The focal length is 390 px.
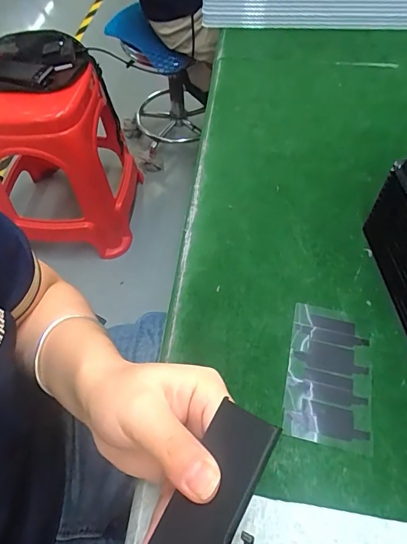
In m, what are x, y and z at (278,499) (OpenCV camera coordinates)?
(0.044, 0.133, 0.242)

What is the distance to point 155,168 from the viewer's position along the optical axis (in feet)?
4.817

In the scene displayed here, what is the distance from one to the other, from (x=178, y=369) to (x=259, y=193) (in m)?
0.208

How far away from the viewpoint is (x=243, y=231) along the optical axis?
34.3cm

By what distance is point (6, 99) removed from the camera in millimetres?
899

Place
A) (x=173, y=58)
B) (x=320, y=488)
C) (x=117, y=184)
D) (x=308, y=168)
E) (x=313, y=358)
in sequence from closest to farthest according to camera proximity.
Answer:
(x=320, y=488) < (x=313, y=358) < (x=308, y=168) < (x=173, y=58) < (x=117, y=184)

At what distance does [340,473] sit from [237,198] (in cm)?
22.9

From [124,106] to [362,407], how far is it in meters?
1.441

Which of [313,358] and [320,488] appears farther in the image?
[313,358]

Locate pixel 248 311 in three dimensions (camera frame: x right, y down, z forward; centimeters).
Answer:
(3.4, 3.0, 30.5)

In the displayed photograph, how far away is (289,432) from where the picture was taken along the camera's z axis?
0.262 metres

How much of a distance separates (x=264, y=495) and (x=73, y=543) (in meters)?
0.276

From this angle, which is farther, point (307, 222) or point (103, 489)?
point (103, 489)

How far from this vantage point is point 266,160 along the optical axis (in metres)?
0.397

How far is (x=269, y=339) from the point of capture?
0.292 meters

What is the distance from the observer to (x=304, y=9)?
54.5cm

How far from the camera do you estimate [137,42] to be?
1071mm

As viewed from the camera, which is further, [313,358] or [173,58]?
[173,58]

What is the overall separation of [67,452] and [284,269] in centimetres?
30.8

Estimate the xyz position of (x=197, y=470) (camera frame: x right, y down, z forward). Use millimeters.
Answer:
(-3, 82, 169)

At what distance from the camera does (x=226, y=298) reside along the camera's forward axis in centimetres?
31.3

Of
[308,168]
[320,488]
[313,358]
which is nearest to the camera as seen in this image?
[320,488]

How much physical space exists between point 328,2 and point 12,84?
738mm
